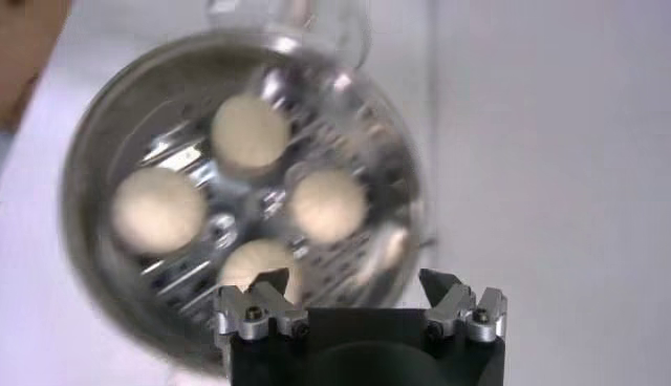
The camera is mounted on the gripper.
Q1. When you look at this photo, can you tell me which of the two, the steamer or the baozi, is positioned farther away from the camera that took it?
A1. baozi

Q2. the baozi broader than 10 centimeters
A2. no

